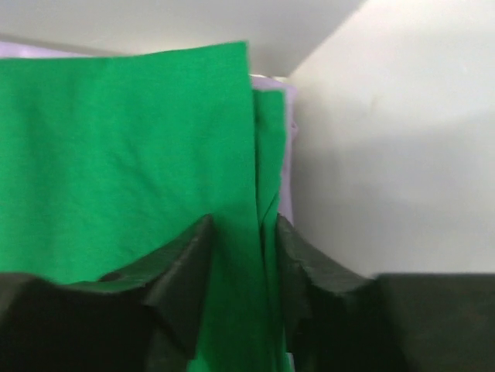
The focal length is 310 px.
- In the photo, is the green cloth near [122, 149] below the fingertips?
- No.
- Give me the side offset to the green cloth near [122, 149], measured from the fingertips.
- Should be 2.5 in left.
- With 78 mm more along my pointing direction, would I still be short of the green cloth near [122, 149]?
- no
